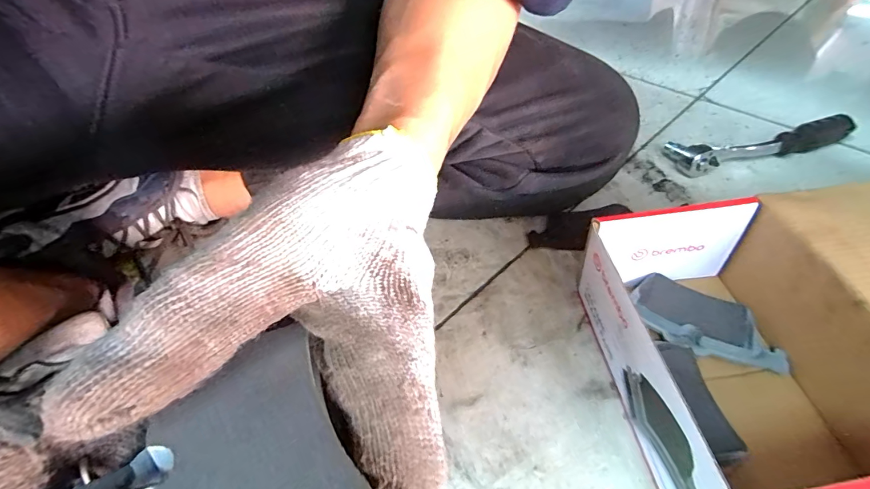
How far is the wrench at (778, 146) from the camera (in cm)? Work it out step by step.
Edge pixels: (666, 157), (856, 127)
Real size across the line of sight: about 20.8 cm
Apparent size = sqrt((856 - 666)^2 + (157 - 127)^2) = 192 px
Focal length: about 410 px
Distance = focal length * real size / apparent size = 410 * 20.8 / 192 = 44.4 cm
